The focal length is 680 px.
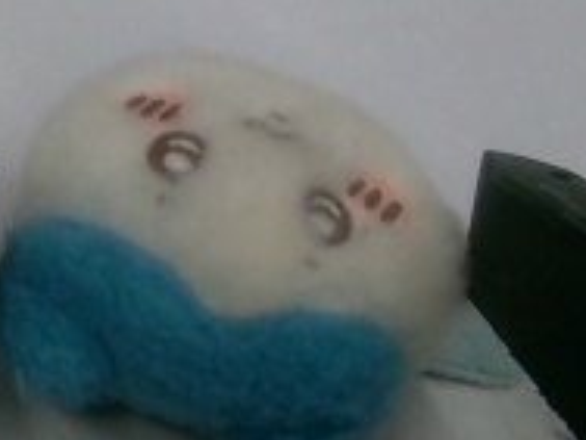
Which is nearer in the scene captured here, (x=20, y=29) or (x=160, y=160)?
(x=160, y=160)

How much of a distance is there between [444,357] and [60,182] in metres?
0.071

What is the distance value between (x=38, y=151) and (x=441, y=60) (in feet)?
0.323

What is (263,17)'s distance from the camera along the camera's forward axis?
14.7 centimetres

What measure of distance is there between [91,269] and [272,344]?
0.023m

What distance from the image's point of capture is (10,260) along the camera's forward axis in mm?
78

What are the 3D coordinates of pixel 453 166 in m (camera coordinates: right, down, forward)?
(0.031, -0.011, 0.143)

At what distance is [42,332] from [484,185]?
6.1 centimetres

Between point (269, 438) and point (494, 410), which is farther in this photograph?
point (494, 410)

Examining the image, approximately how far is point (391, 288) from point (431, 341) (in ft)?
0.044

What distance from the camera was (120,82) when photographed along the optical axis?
9.5 cm

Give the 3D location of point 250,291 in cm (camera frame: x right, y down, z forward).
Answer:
(-0.5, 0.8, 8.1)

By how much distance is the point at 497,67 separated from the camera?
16.0 cm

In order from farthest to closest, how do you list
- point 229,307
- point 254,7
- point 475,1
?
point 475,1, point 254,7, point 229,307

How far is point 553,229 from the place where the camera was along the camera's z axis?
0.272 feet

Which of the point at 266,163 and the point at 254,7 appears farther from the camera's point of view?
the point at 254,7

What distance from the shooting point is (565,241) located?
8.1 centimetres

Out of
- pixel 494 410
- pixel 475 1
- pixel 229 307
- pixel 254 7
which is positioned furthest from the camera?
pixel 475 1

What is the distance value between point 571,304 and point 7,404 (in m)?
0.076

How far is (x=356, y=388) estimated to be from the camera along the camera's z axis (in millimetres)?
84

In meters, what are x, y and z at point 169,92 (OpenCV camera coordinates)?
(-0.017, -0.018, 0.093)

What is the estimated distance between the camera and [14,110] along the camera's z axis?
11.8 cm

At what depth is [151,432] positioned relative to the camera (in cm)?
10.1
